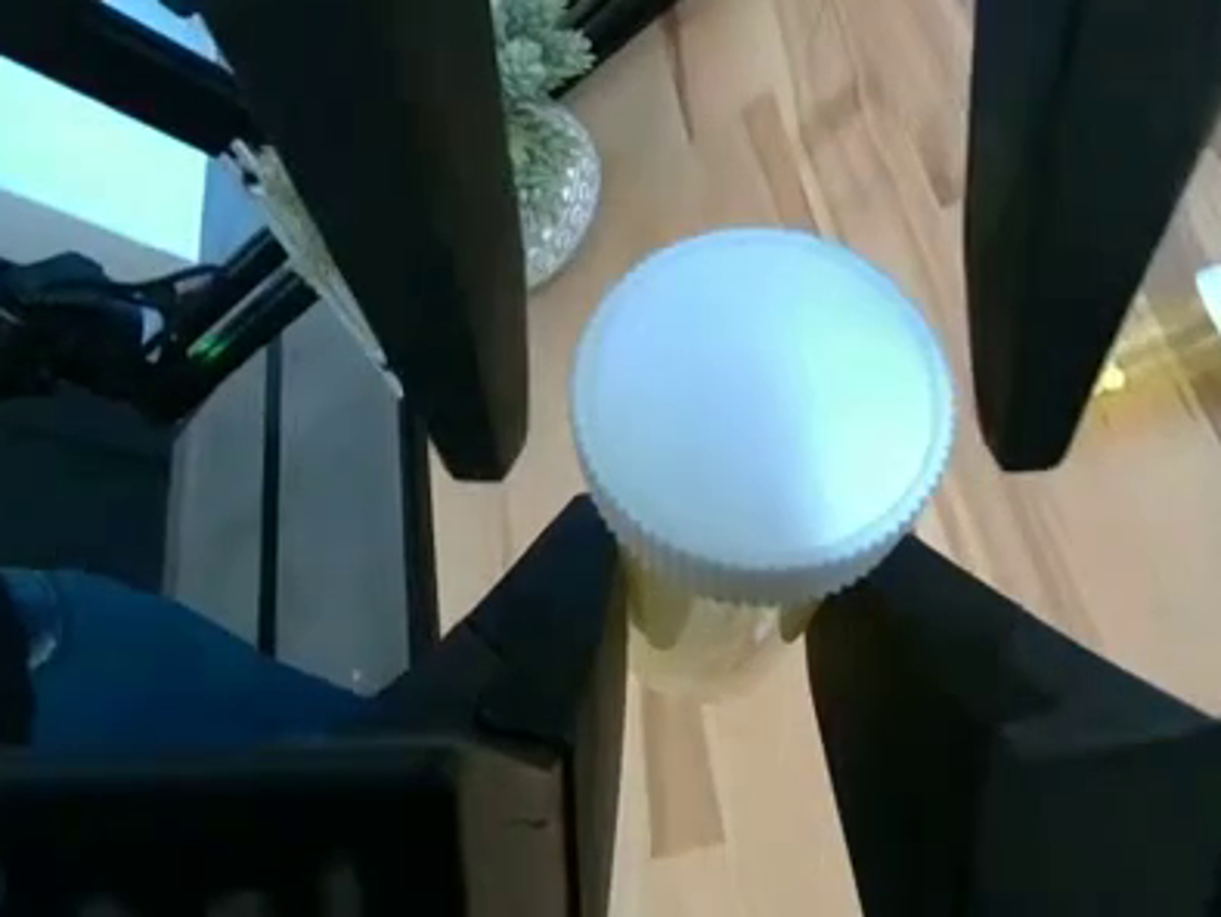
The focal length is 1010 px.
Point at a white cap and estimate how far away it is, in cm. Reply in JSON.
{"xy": [763, 379], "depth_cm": 6.9}
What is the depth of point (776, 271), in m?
0.072
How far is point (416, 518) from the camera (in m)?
0.483
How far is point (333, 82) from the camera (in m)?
0.068
